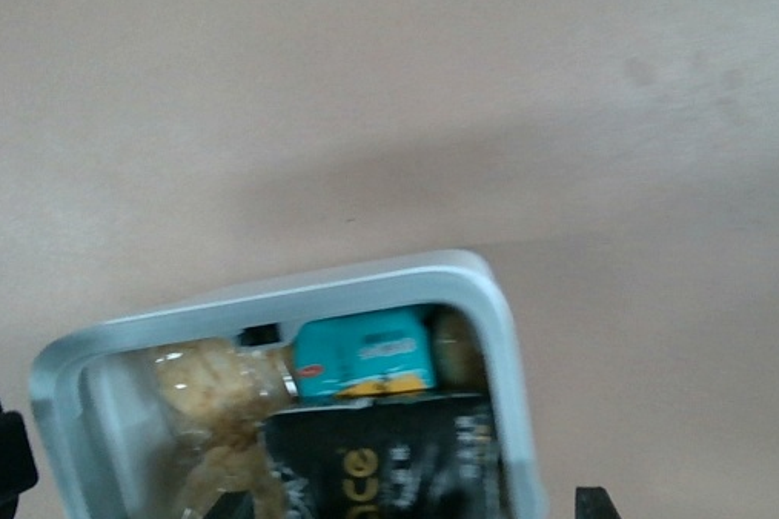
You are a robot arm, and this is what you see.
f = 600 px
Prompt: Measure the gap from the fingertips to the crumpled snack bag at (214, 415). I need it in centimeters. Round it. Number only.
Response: 10

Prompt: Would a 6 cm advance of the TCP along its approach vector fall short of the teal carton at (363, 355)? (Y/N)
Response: N

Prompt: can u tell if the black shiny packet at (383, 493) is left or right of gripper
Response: left

